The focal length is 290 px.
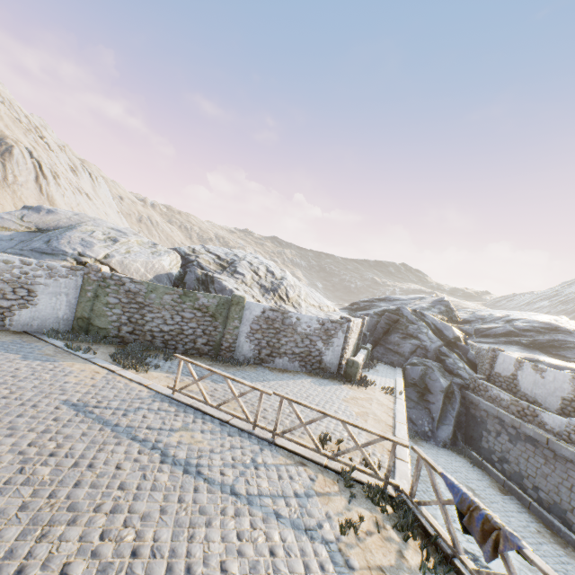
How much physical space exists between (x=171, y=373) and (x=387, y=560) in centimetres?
859

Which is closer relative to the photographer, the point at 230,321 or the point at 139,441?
the point at 139,441

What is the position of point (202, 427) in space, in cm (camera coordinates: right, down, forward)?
(-225, 370, 761)

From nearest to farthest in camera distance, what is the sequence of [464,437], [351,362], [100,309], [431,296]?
1. [100,309]
2. [351,362]
3. [464,437]
4. [431,296]

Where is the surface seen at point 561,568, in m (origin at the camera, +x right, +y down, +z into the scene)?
(9.47, 9.69, 9.92)

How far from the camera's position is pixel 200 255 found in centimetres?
2184

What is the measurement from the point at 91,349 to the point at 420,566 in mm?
12107

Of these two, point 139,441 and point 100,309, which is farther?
point 100,309

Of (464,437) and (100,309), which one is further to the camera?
(464,437)

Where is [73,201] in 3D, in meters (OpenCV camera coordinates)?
(-28.83, -11.55, 38.69)

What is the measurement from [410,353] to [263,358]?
40.6ft

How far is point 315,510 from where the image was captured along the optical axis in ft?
18.2

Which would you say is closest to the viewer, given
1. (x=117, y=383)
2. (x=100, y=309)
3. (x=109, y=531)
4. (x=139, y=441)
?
(x=109, y=531)

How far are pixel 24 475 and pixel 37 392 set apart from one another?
3376 mm

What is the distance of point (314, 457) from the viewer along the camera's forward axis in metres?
7.25

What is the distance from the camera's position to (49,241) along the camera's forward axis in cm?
1388

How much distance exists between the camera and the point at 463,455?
16.9 metres

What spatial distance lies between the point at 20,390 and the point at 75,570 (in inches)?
225

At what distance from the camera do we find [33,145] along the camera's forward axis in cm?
3922

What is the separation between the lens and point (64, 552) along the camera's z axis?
3838mm

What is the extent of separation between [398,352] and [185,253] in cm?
1780

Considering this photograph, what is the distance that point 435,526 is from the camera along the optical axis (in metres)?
5.58

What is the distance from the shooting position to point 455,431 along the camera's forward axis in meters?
17.9
